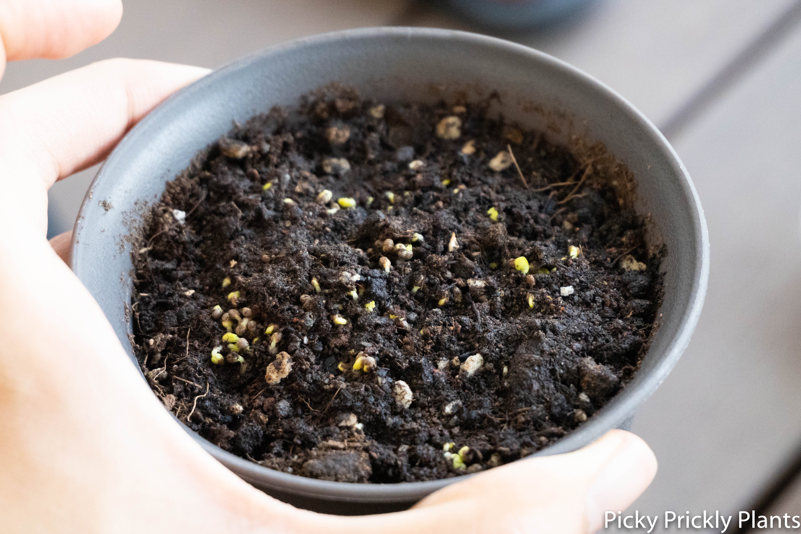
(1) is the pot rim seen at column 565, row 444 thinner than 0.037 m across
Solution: no
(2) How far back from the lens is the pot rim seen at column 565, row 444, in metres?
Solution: 0.098 m
